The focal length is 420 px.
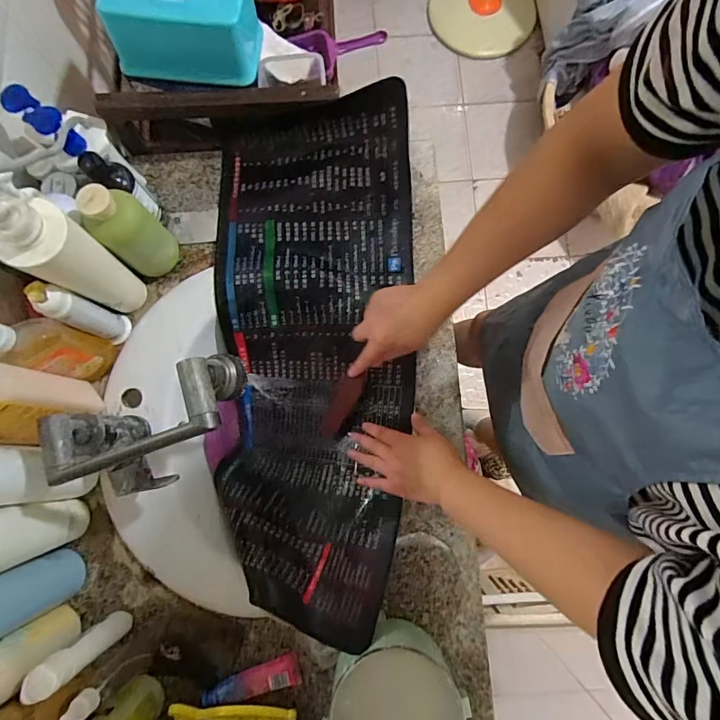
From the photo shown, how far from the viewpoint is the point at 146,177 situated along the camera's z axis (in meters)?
0.672

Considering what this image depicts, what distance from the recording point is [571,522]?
1.267ft

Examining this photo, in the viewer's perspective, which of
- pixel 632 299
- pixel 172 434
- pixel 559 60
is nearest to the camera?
pixel 632 299

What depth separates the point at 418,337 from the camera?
1.695 feet

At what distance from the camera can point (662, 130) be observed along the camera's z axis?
0.274m

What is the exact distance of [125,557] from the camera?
557mm

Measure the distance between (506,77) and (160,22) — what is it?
1.434 m

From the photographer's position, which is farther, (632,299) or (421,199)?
(421,199)

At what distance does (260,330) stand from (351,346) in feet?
0.473

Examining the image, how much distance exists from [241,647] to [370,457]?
290mm

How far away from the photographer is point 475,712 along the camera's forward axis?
526mm

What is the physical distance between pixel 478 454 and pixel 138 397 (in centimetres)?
89.7

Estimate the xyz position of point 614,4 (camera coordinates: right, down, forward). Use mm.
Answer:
(676, -945, 1106)

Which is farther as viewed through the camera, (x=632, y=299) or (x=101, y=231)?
(x=101, y=231)

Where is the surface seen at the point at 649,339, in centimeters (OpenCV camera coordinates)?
(19.3, -1.4, 27.7)

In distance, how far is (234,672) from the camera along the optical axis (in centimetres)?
51.9

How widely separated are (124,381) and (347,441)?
1.105 feet

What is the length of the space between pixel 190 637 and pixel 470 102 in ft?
5.889

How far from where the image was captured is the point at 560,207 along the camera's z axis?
40.5 cm

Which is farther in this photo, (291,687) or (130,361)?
(130,361)

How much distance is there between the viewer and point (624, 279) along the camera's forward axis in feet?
1.088

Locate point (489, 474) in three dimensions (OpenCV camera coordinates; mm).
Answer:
(359, 317, 1152)

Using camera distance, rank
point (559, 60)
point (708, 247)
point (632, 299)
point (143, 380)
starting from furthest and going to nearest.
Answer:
point (559, 60) > point (143, 380) > point (632, 299) > point (708, 247)
